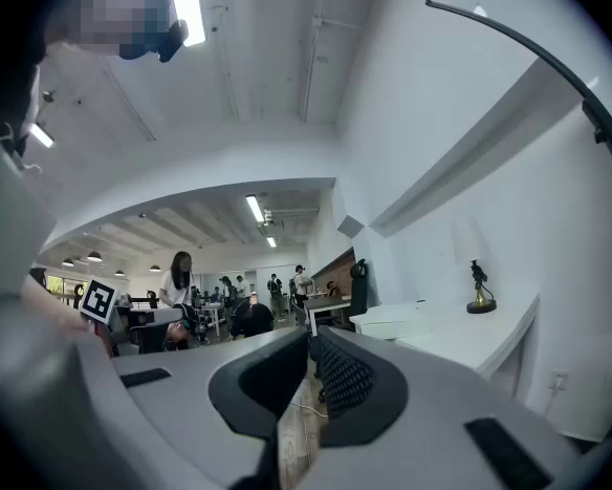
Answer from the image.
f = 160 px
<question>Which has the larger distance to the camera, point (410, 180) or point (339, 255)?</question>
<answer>Point (339, 255).</answer>
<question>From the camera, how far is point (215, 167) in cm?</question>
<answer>164 cm.</answer>
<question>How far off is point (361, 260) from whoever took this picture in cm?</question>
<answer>138 cm.</answer>
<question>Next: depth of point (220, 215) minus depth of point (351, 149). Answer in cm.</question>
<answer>298 cm.</answer>
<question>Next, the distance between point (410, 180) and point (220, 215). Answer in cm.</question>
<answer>500 cm.</answer>
